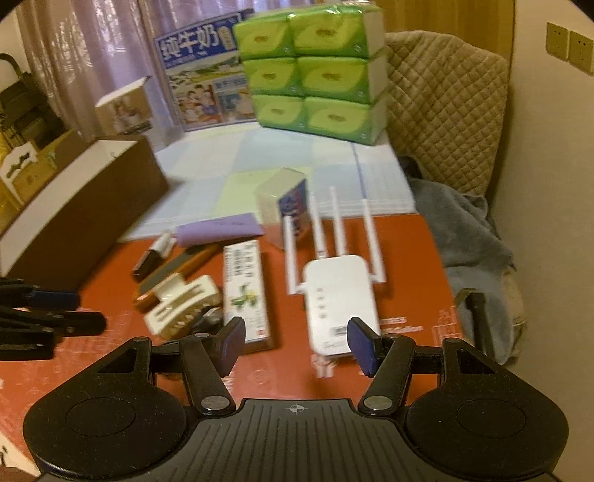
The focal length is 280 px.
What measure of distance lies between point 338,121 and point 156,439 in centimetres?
50.6

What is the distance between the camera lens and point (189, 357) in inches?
3.05

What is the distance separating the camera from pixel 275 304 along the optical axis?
0.289m

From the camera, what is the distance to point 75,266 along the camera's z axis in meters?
0.333

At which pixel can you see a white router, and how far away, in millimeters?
(334, 297), 235 millimeters

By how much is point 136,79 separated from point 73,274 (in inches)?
58.66

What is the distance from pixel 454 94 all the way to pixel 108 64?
1764 mm

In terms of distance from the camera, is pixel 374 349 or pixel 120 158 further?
pixel 120 158

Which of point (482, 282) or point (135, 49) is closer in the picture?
point (482, 282)

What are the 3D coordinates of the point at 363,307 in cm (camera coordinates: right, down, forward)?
(5.5, 4.4, 22.7)

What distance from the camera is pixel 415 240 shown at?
31.8 centimetres

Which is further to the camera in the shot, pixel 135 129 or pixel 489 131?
pixel 489 131

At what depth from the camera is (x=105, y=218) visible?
364mm

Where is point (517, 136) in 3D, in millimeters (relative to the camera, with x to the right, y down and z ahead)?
(629, -341, 554)

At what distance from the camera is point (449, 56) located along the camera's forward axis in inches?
18.22

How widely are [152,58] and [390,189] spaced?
4.963 ft

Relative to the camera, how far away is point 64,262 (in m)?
0.313

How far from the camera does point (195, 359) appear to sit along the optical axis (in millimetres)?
77

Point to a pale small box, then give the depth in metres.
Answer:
(286,204), 0.288 metres
